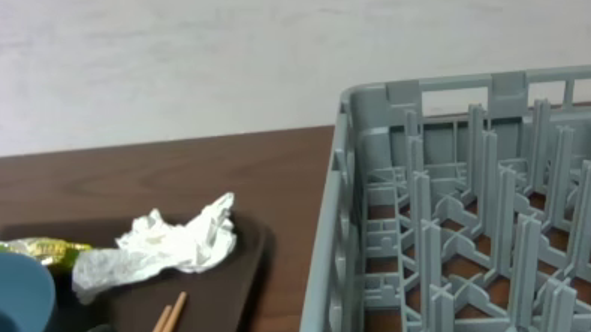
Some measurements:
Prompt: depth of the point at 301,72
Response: 23.5 in.

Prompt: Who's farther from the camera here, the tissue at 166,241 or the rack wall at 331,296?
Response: The tissue.

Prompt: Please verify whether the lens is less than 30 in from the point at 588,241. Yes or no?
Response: Yes.

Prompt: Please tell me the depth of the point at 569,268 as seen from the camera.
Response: 12.1 in.

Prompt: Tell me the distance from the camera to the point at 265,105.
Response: 24.5 in.

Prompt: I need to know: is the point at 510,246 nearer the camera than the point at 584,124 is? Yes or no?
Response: Yes.

